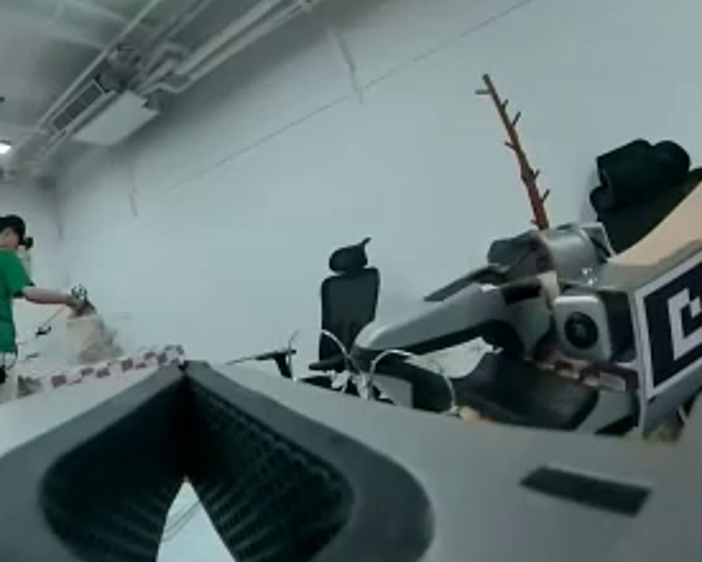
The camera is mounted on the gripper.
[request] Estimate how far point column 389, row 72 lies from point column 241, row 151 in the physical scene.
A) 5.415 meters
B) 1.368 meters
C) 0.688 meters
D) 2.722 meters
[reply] B)
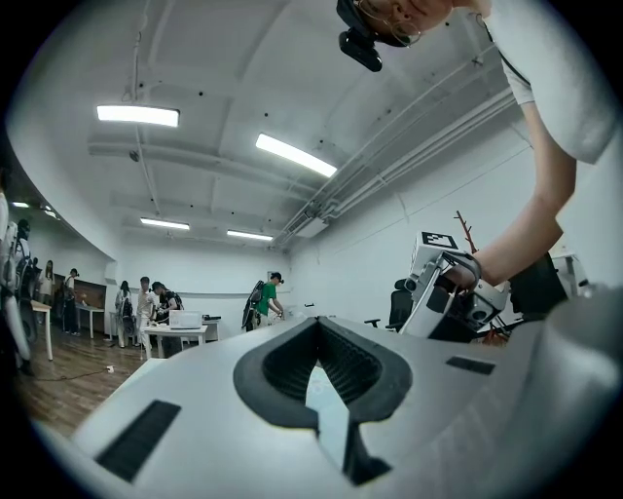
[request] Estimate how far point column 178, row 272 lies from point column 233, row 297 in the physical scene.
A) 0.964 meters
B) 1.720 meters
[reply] B)
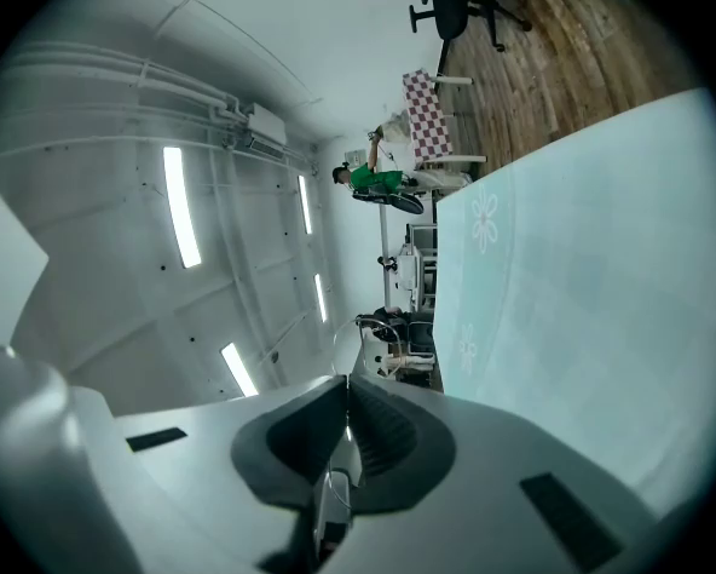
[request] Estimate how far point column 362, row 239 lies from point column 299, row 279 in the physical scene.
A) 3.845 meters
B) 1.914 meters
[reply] B)
